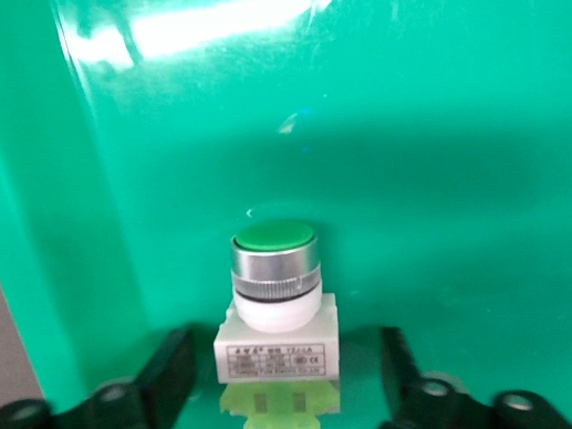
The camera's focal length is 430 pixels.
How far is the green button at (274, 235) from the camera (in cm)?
13.8
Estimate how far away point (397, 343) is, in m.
0.141
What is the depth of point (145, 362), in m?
0.152
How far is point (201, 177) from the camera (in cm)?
14.3
